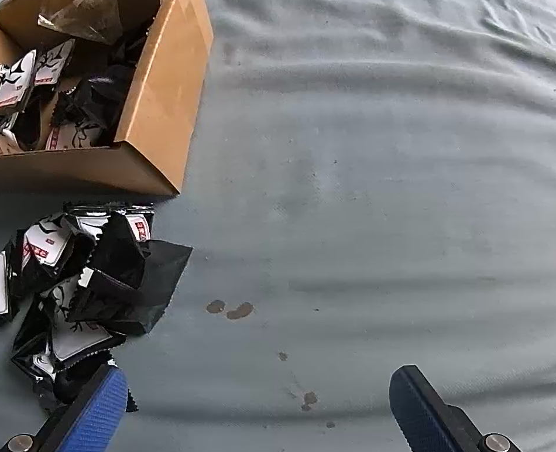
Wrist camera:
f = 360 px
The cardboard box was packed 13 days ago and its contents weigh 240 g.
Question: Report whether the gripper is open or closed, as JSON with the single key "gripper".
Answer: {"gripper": "open"}

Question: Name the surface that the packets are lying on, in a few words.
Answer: A wrinkled grey-blue cloth

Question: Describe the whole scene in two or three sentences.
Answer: An open cardboard box holding small black and white packets sits at the upper left, with a pile of similar packets just below it. They rest on a wrinkled grey-blue cloth that has a few brownish spots. The tips of two gripper fingers are visible along the bottom edge.

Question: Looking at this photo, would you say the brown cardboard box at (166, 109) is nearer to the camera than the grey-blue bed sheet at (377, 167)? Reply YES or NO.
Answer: YES

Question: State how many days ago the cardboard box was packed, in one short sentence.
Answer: The cardboard box was packed 13 days ago.

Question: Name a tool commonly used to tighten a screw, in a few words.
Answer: A screwdriver

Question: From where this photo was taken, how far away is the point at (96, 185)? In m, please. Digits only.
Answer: 0.196

